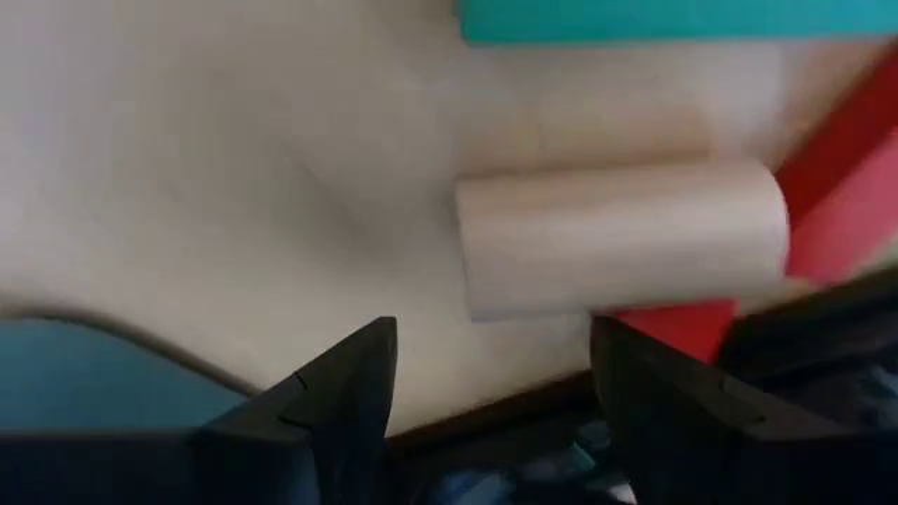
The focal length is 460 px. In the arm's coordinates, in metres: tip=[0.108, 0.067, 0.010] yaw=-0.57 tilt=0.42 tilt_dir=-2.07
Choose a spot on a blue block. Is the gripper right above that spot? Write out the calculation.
Blue block: pixel (500, 21)
Spot straight below the gripper: (489, 265)
Error right in the picture ≈ -0.002 m
Error up in the picture ≈ 0.066 m
Picture right, in the arm's axes = (cos(yaw), sin(yaw)) = (cos(-0.57), sin(-0.57)) = (0.842, -0.540)
Picture up, in the arm's axes = (-sin(yaw), cos(yaw)) = (0.540, 0.842)
Move = error right × picture right + error up × picture up = -0.002 × (0.842, -0.540) + 0.066 × (0.540, 0.842) = (0.034, 0.057) m
New position = tip + move = (0.108, 0.067) + (0.034, 0.057) = (0.142, 0.124) m
Length of the move = √(0.034² + 0.057²) = 0.066 m
Lined up (within 0.02 m)? 0.066 ≥ 0.02, so no
